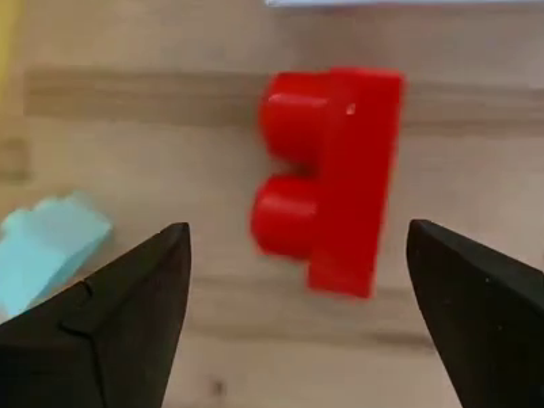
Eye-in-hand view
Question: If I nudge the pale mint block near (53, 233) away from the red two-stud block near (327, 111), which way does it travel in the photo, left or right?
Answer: Left

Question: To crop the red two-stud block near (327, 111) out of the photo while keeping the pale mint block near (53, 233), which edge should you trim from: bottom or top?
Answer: Top

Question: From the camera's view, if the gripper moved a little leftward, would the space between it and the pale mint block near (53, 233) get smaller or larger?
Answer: Smaller

